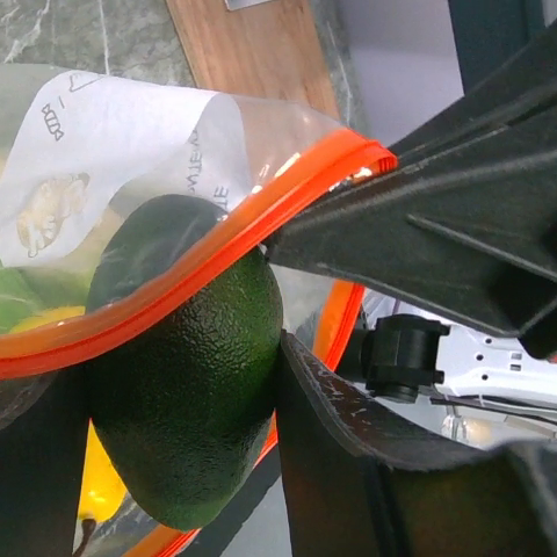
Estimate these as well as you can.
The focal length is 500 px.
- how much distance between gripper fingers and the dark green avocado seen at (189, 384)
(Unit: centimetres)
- Approximately 3.2 cm.
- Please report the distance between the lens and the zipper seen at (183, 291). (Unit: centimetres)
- Roughly 10.8 cm.
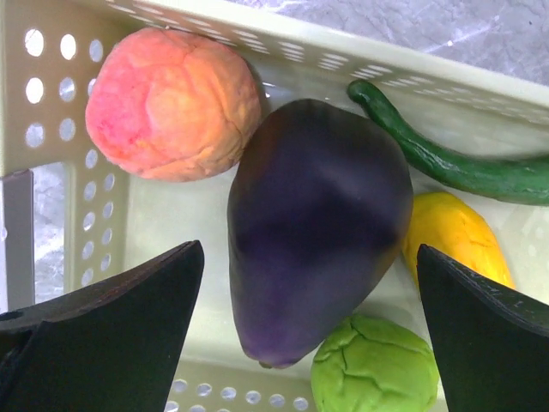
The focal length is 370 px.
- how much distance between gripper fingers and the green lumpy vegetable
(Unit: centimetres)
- Approximately 7.6 cm.
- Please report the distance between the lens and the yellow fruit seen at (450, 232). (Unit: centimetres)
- Roughly 17.6 cm.
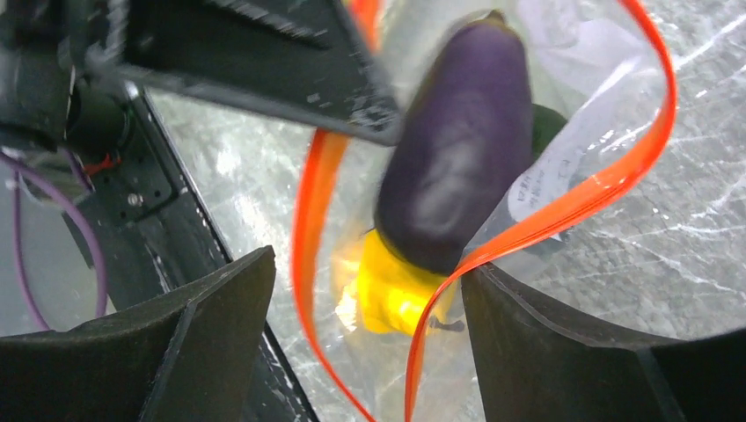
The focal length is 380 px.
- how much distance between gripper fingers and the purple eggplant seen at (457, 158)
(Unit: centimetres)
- Approximately 6.9 cm.
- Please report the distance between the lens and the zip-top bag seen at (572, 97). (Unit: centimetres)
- Roughly 35.5 cm.
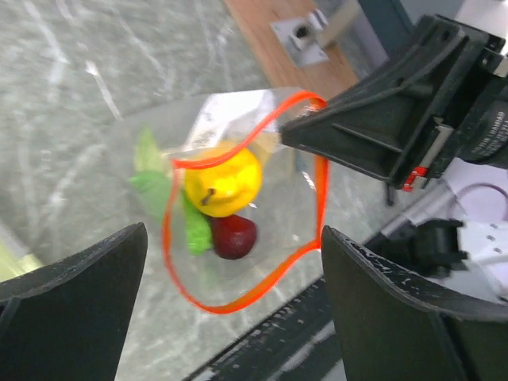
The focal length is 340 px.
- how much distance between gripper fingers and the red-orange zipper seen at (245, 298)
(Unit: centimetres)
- Approximately 34.9 cm.
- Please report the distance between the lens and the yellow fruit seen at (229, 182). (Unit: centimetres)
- Roughly 29.0 cm.
